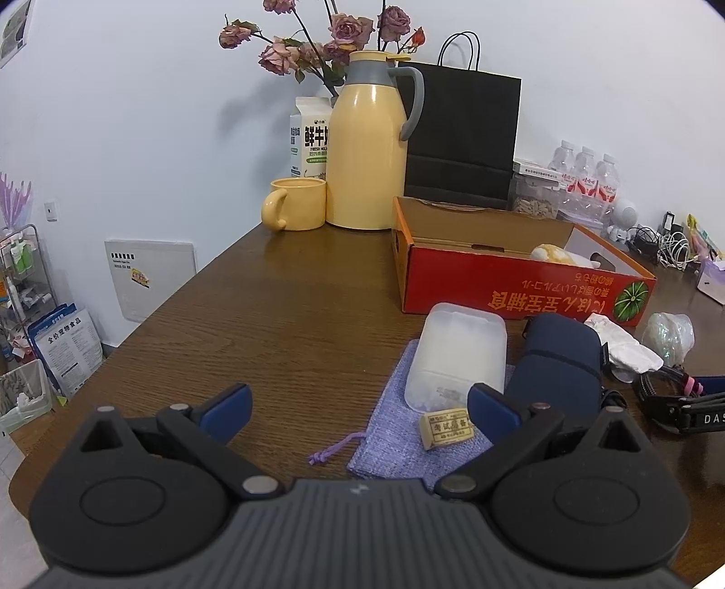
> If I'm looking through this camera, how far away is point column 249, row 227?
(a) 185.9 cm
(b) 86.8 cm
b
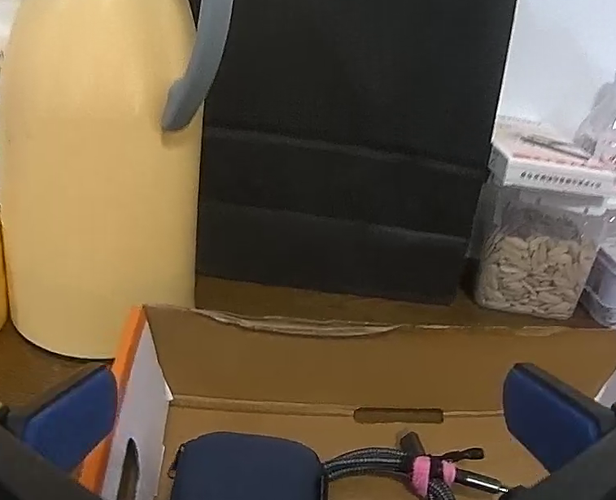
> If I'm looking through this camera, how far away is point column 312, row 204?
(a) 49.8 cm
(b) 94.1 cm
a
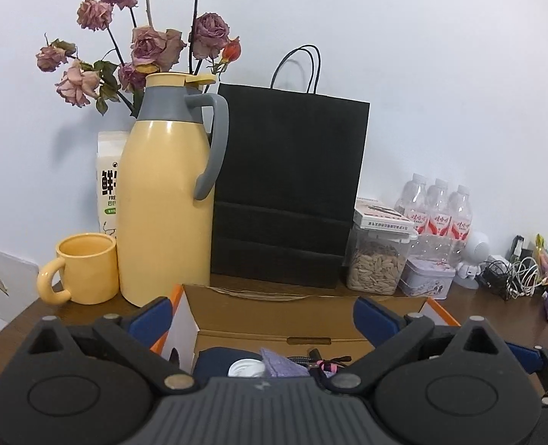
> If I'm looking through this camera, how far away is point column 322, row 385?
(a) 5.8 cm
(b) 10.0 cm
a
